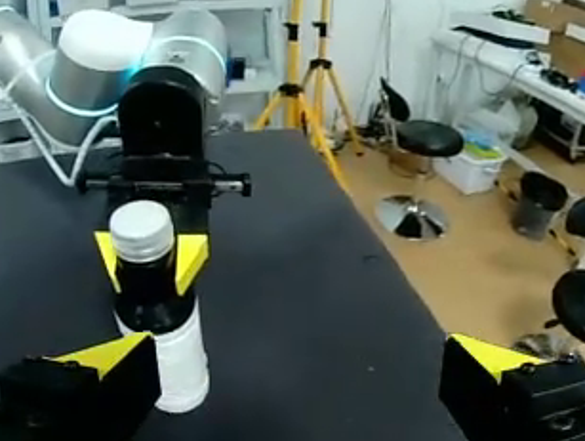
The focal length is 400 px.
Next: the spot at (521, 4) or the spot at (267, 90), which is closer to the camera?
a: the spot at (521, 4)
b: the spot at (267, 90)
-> b: the spot at (267, 90)
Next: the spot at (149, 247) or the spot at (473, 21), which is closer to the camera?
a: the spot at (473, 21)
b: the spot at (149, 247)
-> b: the spot at (149, 247)
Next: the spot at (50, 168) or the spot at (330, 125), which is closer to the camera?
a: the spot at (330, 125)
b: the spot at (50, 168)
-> b: the spot at (50, 168)
